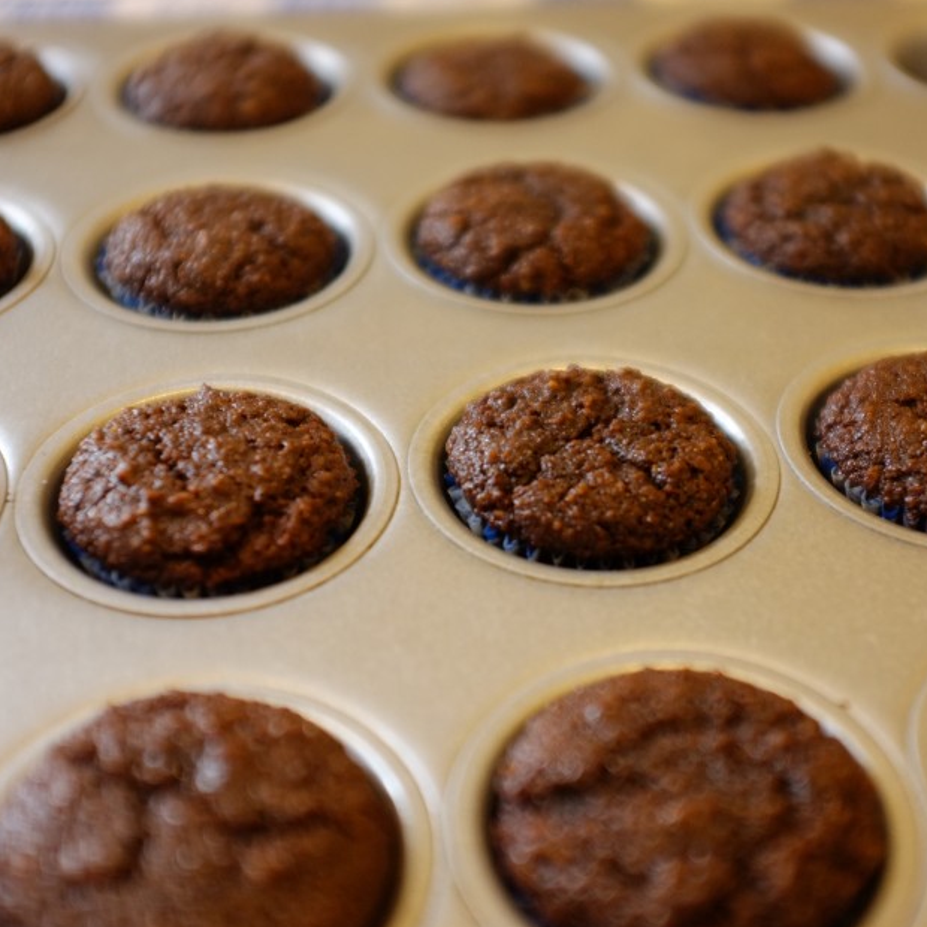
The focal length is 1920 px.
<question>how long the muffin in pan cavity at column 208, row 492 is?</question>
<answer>4 centimetres</answer>
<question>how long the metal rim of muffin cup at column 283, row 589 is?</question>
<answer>5 centimetres</answer>
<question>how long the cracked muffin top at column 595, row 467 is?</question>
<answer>4 centimetres</answer>
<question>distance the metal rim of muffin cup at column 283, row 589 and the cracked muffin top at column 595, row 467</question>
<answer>5 centimetres</answer>
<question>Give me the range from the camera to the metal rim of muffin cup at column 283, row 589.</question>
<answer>25 centimetres</answer>
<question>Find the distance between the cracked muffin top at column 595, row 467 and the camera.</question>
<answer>27 centimetres</answer>
